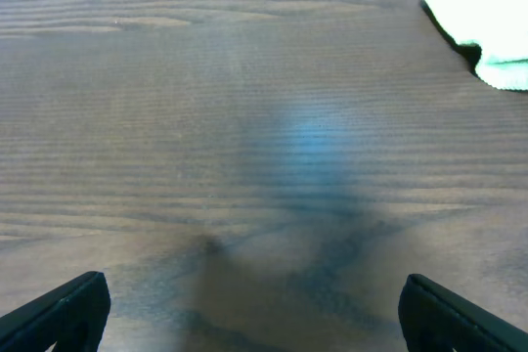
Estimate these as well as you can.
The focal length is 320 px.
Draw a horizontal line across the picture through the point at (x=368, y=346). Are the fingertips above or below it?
In the picture, the fingertips are above the point at (x=368, y=346).
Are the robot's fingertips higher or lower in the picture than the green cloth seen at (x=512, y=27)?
In the picture, the robot's fingertips appear lower than the green cloth seen at (x=512, y=27).
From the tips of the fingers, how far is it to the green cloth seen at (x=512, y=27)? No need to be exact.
I'd put it at 287 millimeters.
